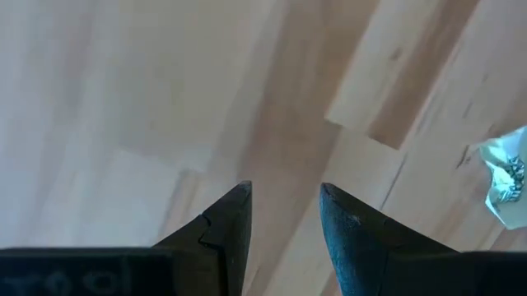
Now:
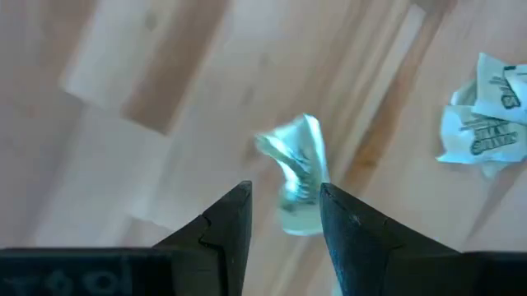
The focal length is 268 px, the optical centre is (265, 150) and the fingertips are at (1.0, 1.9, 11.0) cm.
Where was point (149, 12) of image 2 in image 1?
[396, 46]
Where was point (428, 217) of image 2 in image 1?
out of view
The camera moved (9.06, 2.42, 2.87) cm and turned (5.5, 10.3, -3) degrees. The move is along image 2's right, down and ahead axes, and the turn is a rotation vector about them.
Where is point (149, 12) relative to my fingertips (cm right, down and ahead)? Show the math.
In image 1: (396, 46)
Lens distortion: small
Corrected for the turn = (396, 46) rotated by (-5.5, -10.3, 3) degrees = (342, 86)
Parallax in x = 342 - 149 = 193 px
Pixels from centre = 342 - 265 = 77 px
Depth = (focal length * move right - pixels from centre * move ahead) / parallax = (268 * 9.06 - 77 * 2.87) / 193 = (2428.08 - 220.99) / 193 = 2207.09 / 193 = 11.4 cm
Right of the camera = (x - centre x) * depth / focal length = (149 - 265) * 11.4 / 268 = -4.9 cm
Down from the camera = (y - centre y) * depth / focal length = (12 - 150) * 11.4 / 268 = -5.9 cm
Offset = (right, down, depth) - fingertips = (-4.9, -5.9, 11.4) - (1.0, 1.9, 11.0) = (-5.9, -7.8, 0.4) cm
Between the fingers? no
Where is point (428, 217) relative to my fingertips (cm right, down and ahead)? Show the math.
In image 1: out of view, so can't triangulate
Depth ~ 16.0 cm
Right of the camera ~ 9.9 cm
Down from the camera ~ 4.0 cm
Offset = (right, down, depth) - fingertips = (9.9, 4.0, 16.0) - (1.0, 1.9, 11.0) = (8.9, 2.1, 5.0) cm
Between the fingers? no
